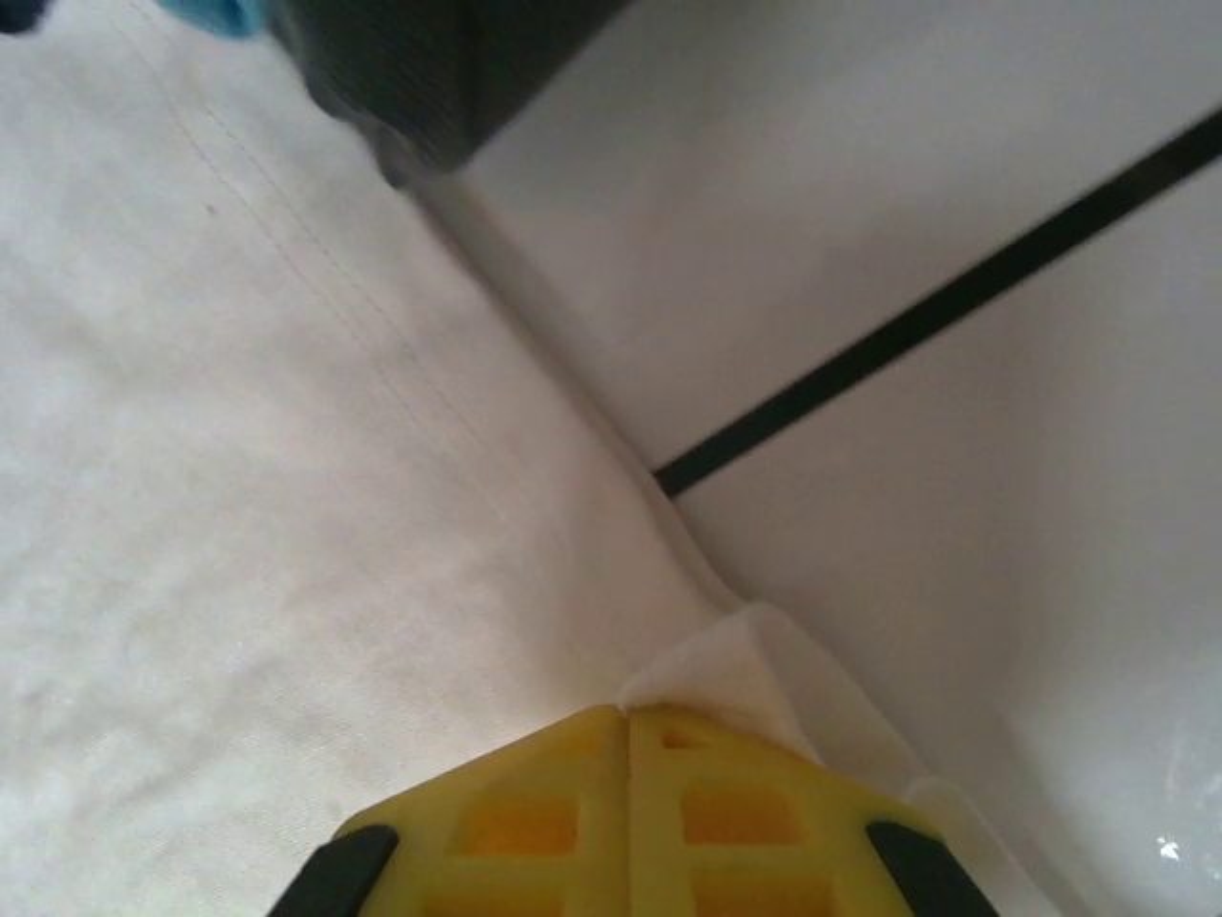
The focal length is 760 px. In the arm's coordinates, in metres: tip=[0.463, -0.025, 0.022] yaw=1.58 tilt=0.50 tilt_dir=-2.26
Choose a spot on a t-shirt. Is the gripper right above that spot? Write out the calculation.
T-shirt: at (736, 679)
Where the gripper would land: (650, 716)
Gap right in the image ≈ 0.012 m
Gap up in the image ≈ 0.009 m
Image right, in the arm's axes = (cos(yaw), sin(yaw)) = (cos(1.58), sin(1.58)) = (-0.009, 1.000)
Image up, in the arm's axes = (-sin(yaw), cos(yaw)) = (-1.000, -0.009)
Move = gap right · image right + gap up · image up = 0.012 · (-0.009, 1.000) + 0.009 · (-1.000, -0.009) = (-0.009, 0.012) m
Goal = tip + move = (0.463, -0.025) + (-0.009, 0.012) = (0.454, -0.013) m
Length of the move = √((-0.009)² + 0.012²) = 0.015 m
Lined up (within 0.02 m)? 0.015 < 0.02, so yes
